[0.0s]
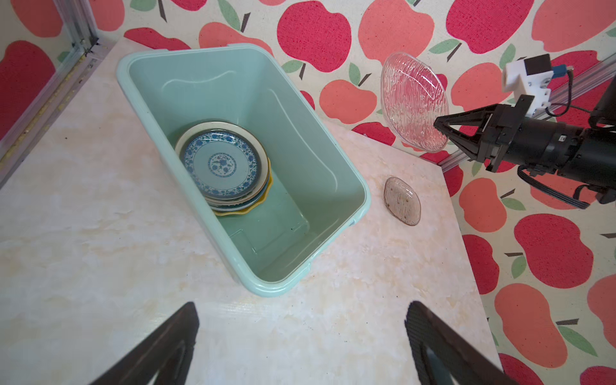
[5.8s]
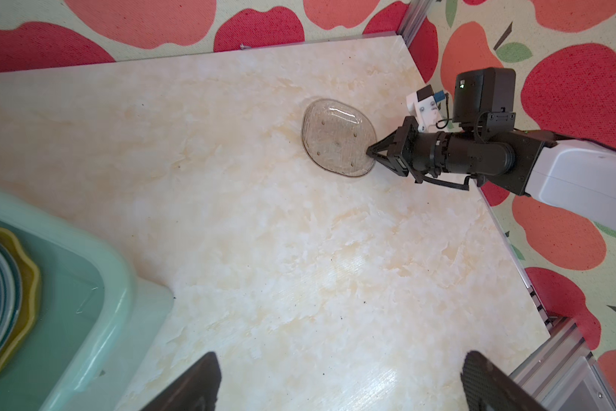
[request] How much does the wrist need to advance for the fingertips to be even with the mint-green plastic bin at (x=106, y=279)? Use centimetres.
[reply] Around 7.3 cm.
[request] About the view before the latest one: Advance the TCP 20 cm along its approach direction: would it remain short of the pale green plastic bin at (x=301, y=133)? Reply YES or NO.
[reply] YES.
